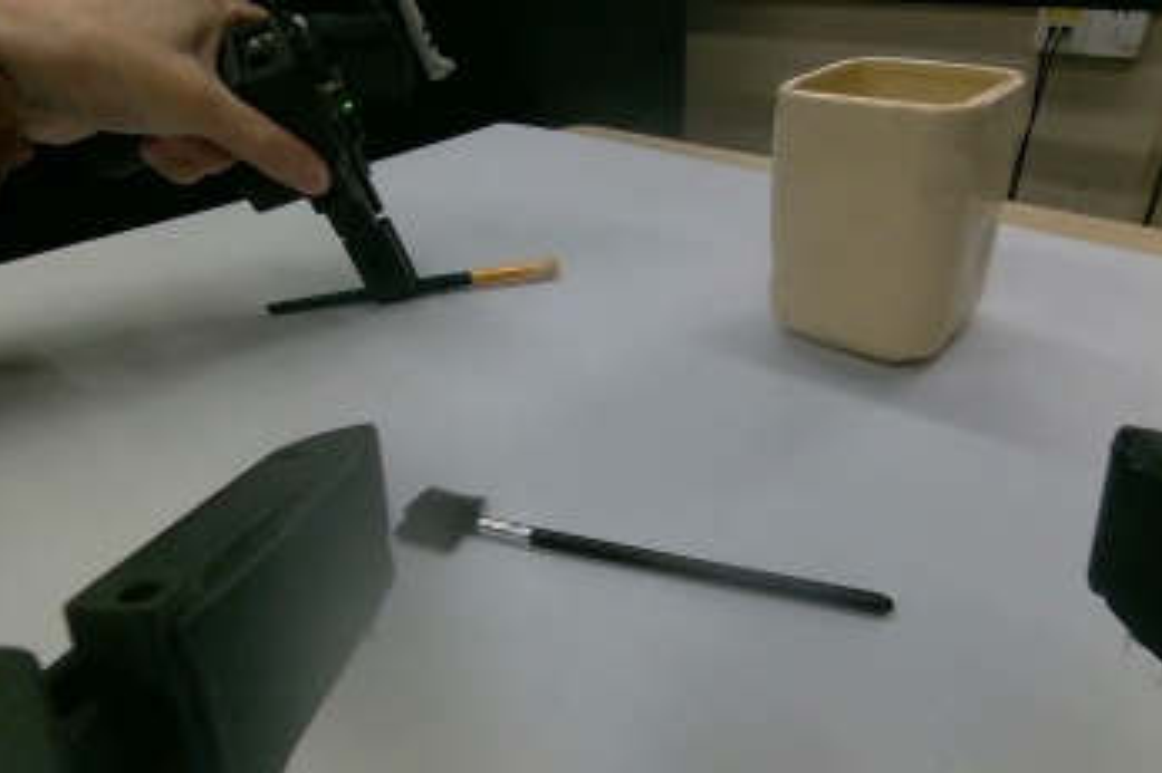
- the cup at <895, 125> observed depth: 10 inches
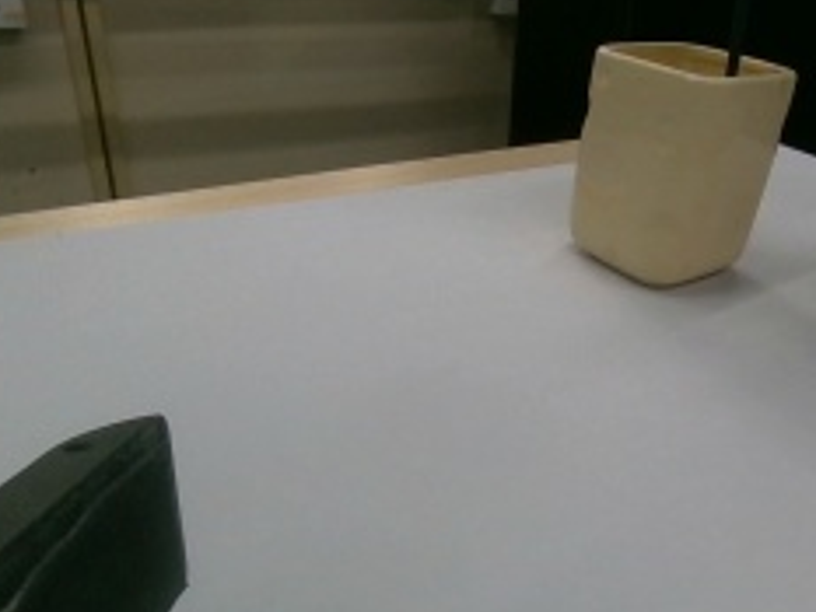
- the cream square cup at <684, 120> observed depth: 14 inches
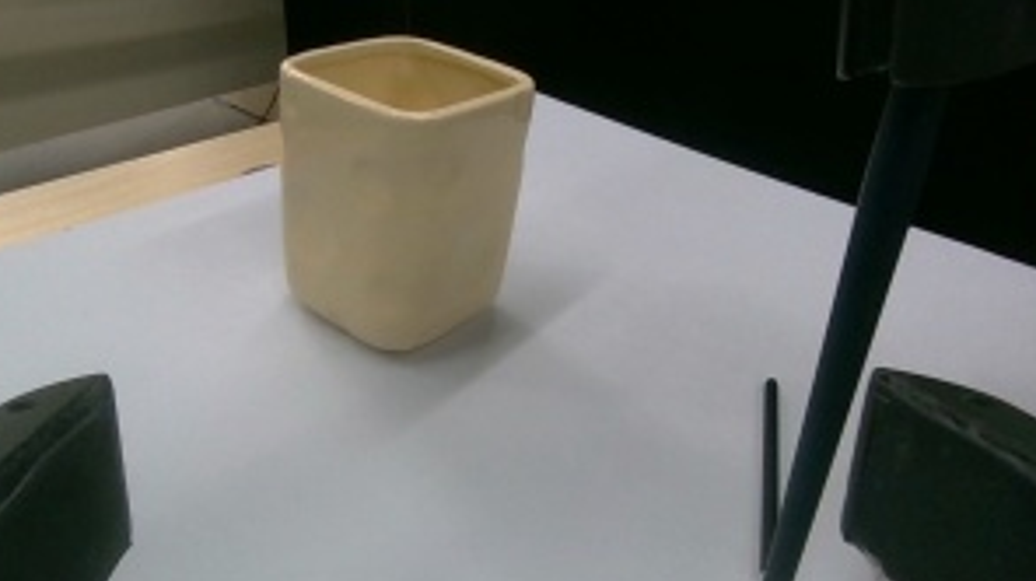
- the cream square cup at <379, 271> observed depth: 12 inches
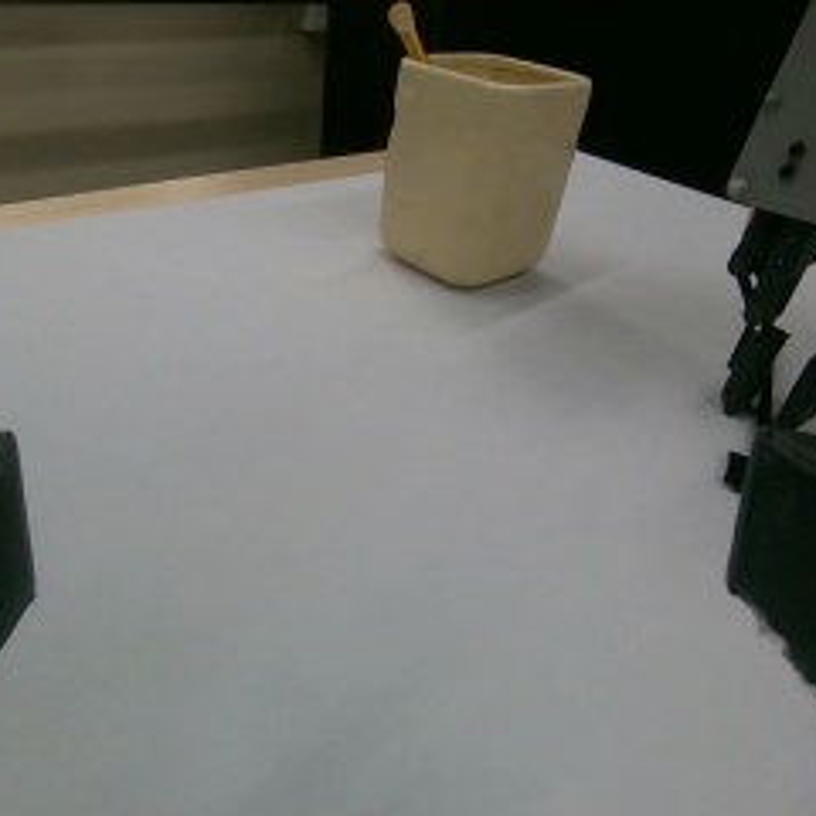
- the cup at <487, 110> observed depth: 14 inches
